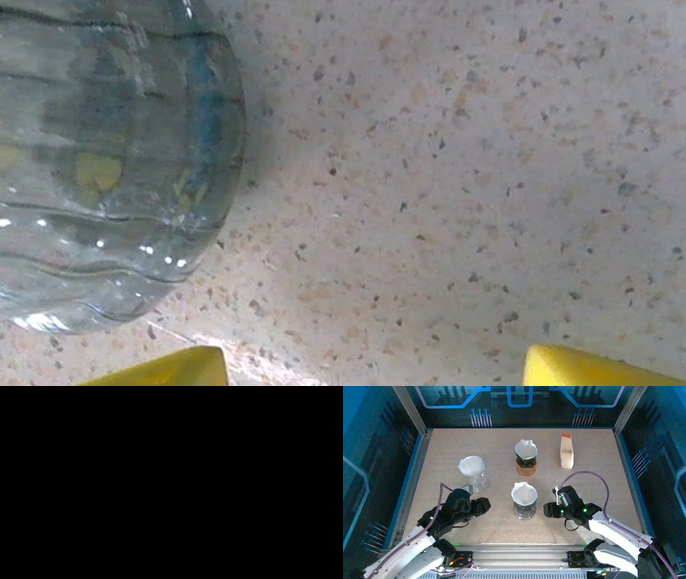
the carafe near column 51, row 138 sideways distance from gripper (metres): left: 0.06
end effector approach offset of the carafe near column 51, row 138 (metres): 0.03
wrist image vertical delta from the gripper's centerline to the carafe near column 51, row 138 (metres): up: 0.03
